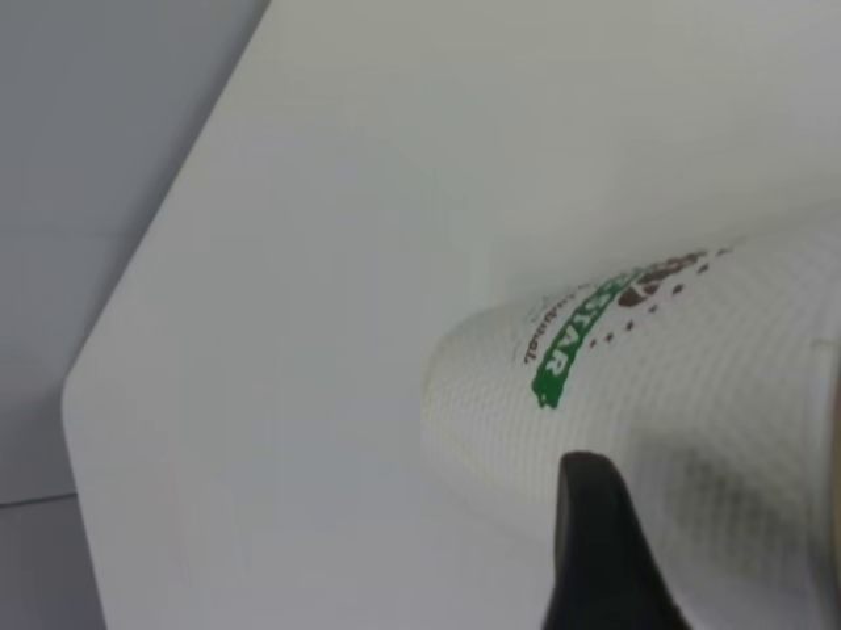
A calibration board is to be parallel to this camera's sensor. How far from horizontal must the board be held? 49°.
